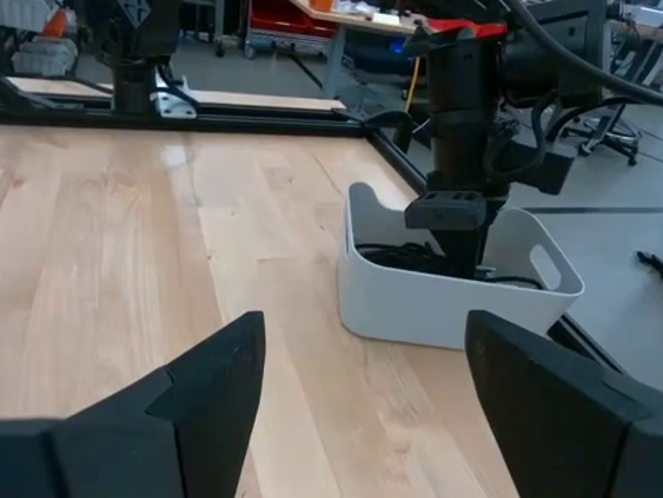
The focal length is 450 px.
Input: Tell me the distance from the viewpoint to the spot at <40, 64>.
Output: 239.1 centimeters
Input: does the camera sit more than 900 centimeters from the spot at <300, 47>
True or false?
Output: false
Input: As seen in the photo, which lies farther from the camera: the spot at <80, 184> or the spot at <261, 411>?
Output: the spot at <80, 184>
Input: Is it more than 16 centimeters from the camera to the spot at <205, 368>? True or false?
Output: false
